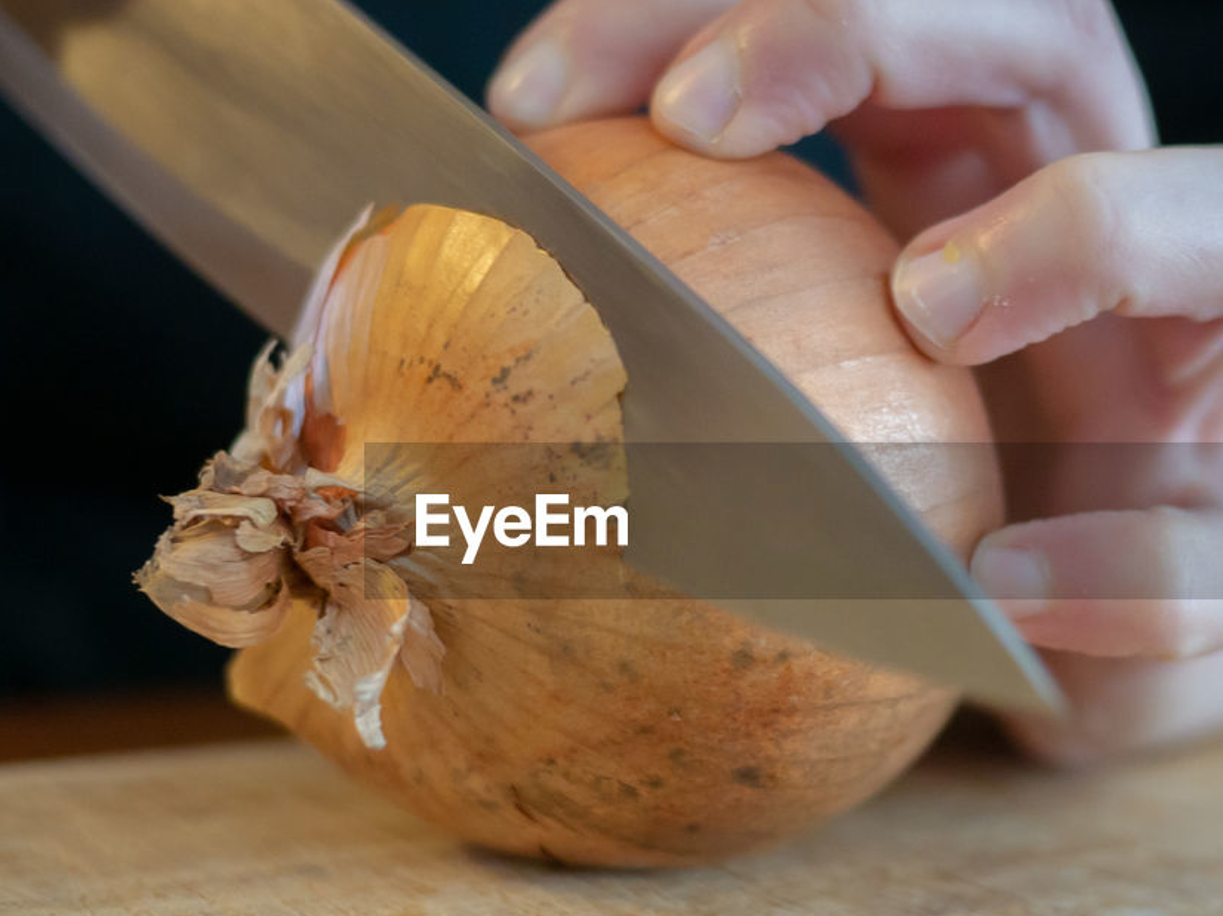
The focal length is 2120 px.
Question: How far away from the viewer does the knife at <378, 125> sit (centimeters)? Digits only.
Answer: 26.2

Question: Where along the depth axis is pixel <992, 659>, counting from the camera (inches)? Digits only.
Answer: 8.1

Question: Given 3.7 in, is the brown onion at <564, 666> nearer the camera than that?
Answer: No

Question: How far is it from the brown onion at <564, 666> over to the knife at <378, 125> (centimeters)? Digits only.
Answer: 7.6

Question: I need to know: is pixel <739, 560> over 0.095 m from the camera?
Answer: Yes

